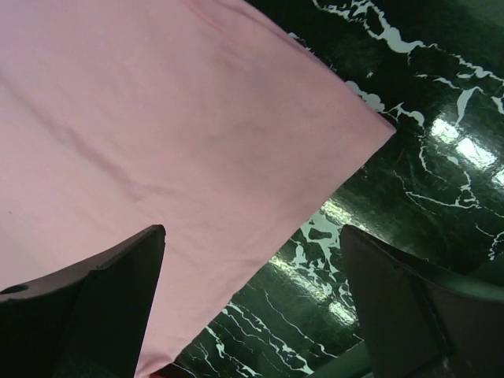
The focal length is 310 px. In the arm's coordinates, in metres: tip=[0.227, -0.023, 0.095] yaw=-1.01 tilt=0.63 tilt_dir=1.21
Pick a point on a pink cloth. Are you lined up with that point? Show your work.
Pink cloth: pixel (179, 114)
Going straight down, the gripper lands at: (300, 179)
Gap right in the image ≈ -0.096 m
Gap up in the image ≈ 0.041 m
Image right, in the arm's axes = (cos(yaw), sin(yaw)) = (cos(-1.01), sin(-1.01)) = (0.532, -0.847)
Image up, in the arm's axes = (-sin(yaw), cos(yaw)) = (0.847, 0.532)
Move = gap right × image right + gap up × image up = -0.096 × (0.532, -0.847) + 0.041 × (0.847, 0.532) = (-0.016, 0.103) m
Goal = tip + move = (0.227, -0.023) + (-0.016, 0.103) = (0.211, 0.080) m
Distance to move = √((-0.016)² + 0.103²) = 0.104 m
Lined up (within 0.02 m)? 0.104 ≥ 0.02, so no
